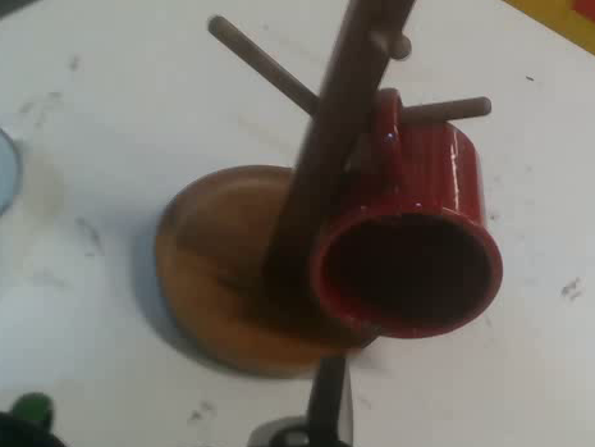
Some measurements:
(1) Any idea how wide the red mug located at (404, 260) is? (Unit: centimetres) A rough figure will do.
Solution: 9 cm
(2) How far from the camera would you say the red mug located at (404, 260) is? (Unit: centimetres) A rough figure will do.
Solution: 46 cm
